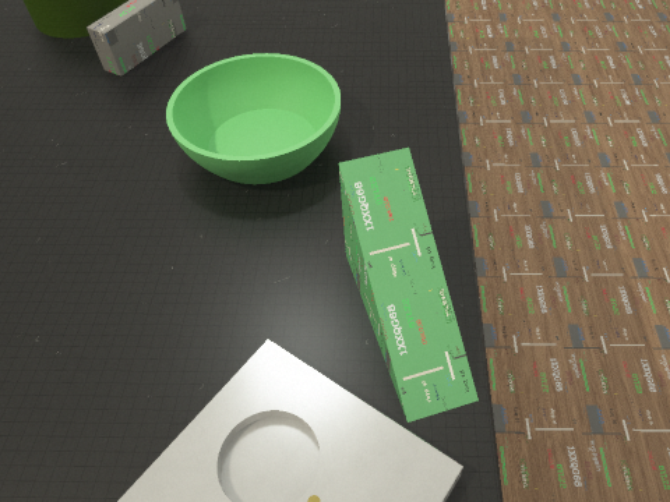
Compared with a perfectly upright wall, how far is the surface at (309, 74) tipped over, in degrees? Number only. 14
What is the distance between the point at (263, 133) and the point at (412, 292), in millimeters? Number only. 230
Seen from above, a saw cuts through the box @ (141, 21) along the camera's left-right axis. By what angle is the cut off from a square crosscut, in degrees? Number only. 36
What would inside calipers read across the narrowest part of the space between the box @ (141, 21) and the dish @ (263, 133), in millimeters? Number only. 110
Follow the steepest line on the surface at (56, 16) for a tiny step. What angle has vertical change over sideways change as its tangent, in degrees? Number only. 90
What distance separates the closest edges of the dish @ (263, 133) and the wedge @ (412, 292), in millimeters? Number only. 73
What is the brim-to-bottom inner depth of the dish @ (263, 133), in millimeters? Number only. 41
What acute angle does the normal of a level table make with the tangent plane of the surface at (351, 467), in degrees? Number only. 90
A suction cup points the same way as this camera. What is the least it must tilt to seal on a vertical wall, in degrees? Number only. 51
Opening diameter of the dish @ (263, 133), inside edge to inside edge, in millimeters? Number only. 127
